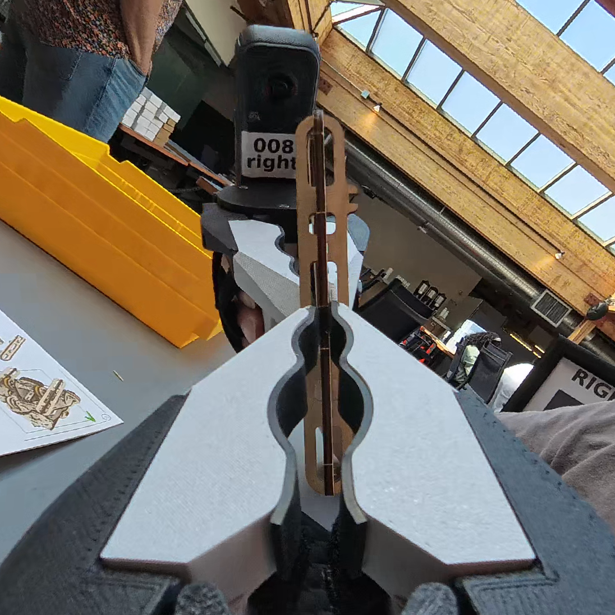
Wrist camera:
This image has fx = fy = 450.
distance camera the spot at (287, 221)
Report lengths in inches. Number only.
10.3
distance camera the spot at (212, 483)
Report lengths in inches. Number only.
2.9
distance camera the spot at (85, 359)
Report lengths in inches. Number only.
14.1
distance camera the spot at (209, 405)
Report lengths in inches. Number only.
3.6
